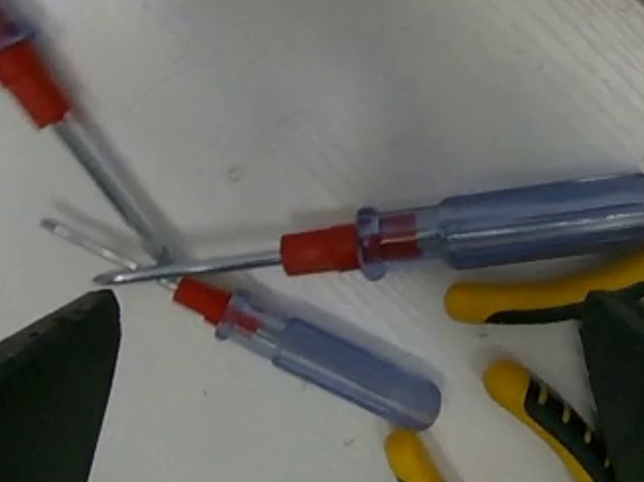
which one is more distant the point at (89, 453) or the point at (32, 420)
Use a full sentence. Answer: Of the point at (89, 453) and the point at (32, 420), the more remote from the camera is the point at (89, 453).
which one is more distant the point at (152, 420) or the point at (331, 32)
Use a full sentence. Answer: Of the point at (152, 420) and the point at (331, 32), the more remote from the camera is the point at (152, 420).
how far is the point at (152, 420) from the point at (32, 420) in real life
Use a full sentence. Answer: The point at (32, 420) and the point at (152, 420) are 140 mm apart.
